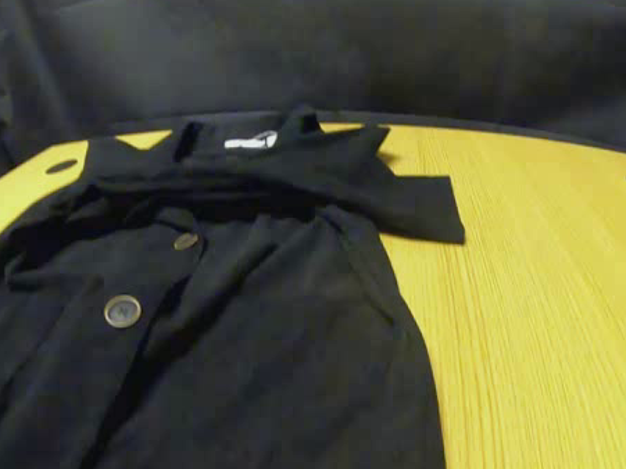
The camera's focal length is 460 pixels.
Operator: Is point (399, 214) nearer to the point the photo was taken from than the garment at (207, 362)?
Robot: nope
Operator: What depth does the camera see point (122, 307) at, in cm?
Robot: 23.5 cm
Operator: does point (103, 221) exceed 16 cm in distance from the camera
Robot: yep
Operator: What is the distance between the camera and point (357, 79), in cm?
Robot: 84.8 cm
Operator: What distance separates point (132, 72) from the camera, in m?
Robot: 0.882 m
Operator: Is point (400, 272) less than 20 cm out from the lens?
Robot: nope
